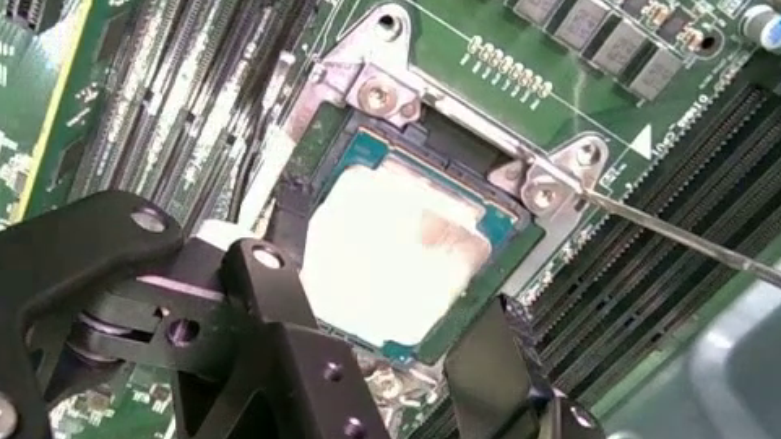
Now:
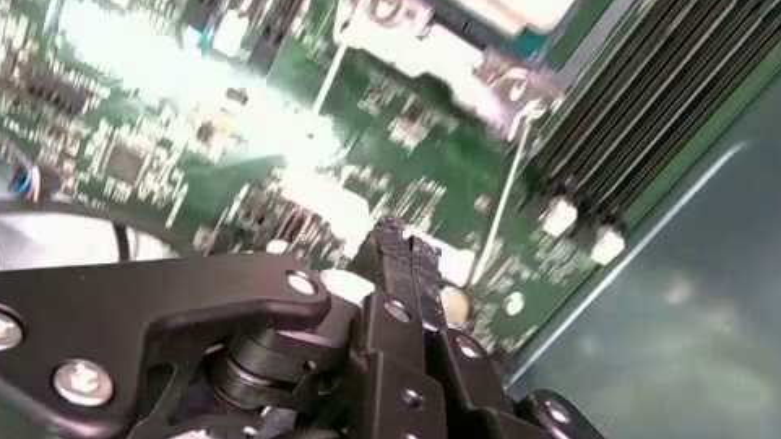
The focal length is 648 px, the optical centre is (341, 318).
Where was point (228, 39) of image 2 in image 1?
hidden
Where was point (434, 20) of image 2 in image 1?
hidden
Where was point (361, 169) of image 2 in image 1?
hidden
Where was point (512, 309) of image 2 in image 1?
out of view
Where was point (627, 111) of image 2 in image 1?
hidden
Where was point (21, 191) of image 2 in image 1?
out of view
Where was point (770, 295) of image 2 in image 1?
out of view
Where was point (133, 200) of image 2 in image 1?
out of view
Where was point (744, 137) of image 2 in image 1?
[629, 426]
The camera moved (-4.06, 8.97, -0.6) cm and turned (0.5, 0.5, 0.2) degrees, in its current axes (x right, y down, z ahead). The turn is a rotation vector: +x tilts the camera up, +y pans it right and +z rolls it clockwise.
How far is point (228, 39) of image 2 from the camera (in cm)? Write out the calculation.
Same point in image 1: hidden, so can't triangulate
Depth by eye: about 17.6 cm
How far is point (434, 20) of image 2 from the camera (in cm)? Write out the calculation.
Same point in image 1: hidden, so can't triangulate
Depth by eye: about 18.4 cm
